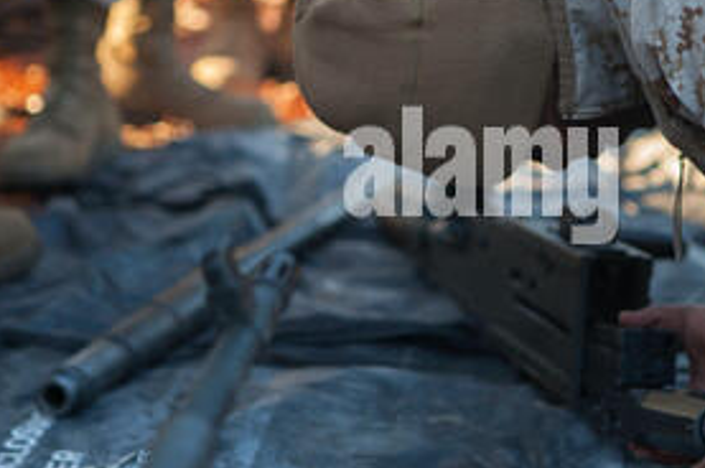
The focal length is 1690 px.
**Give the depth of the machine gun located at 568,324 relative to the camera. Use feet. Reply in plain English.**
Close to 5.5 ft.

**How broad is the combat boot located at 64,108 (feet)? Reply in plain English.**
About 0.4 ft, judging by the image.

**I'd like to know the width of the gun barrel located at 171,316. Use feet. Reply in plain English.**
Close to 0.2 ft.

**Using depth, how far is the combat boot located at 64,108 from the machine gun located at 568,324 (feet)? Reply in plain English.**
Around 4.1 ft, point to point.

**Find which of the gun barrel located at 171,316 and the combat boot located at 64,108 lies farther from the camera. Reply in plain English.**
The combat boot is the more distant one.

